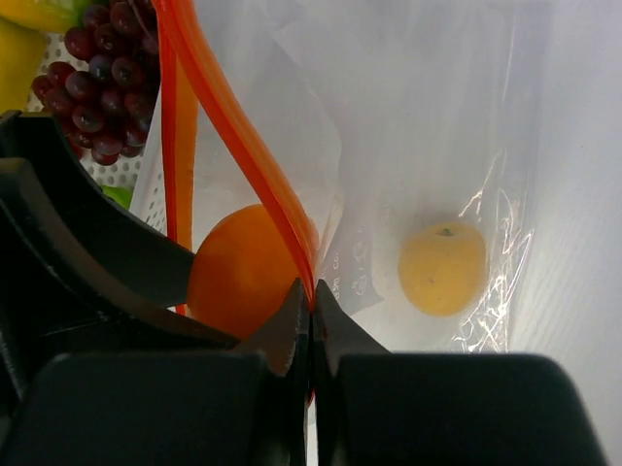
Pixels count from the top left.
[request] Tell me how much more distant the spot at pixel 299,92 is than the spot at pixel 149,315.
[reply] 18.1 centimeters
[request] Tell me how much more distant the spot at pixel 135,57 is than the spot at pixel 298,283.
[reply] 11.5 centimeters
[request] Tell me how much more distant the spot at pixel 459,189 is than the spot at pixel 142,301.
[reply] 17.2 centimeters
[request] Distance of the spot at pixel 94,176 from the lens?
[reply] 33.7 centimeters
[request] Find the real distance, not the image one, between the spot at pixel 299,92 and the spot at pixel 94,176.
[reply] 19.9 centimeters
